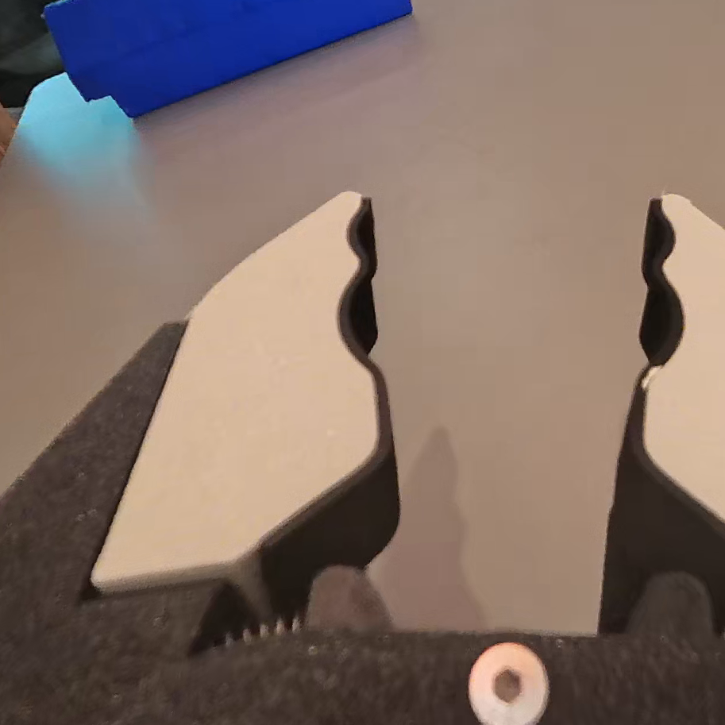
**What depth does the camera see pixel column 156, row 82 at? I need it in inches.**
About 21.8 in

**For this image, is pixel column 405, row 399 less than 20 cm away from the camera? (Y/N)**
N

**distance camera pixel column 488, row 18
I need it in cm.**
About 49.1 cm

